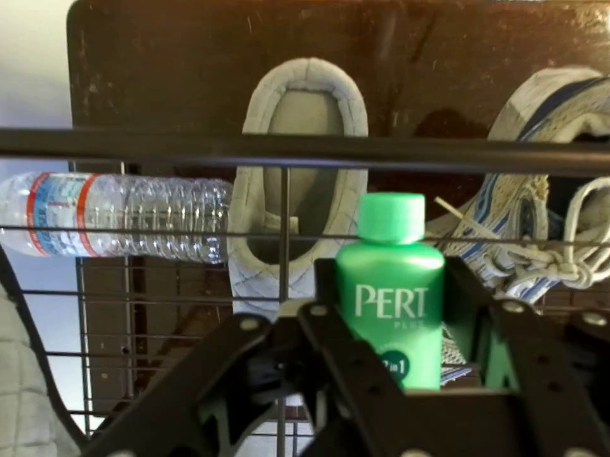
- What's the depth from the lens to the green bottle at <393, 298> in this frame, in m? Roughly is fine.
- 0.15m
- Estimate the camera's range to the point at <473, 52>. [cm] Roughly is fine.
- 49cm
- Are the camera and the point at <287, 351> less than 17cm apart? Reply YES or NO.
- YES
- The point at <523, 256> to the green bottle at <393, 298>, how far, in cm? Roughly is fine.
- 16cm
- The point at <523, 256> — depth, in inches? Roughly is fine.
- 11in
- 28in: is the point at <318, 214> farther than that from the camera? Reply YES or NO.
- NO
